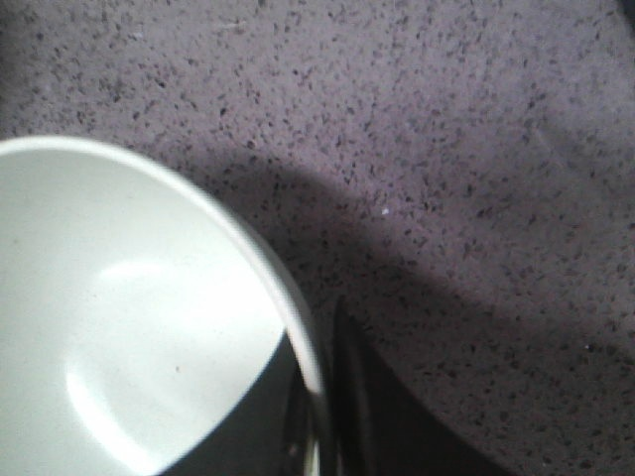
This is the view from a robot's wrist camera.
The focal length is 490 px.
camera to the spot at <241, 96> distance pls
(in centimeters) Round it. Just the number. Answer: 17
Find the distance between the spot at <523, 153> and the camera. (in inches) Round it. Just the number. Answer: 6
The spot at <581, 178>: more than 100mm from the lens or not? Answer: yes
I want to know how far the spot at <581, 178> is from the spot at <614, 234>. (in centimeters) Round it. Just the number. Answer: 2
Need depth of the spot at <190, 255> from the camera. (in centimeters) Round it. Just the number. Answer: 15
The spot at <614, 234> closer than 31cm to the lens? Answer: yes
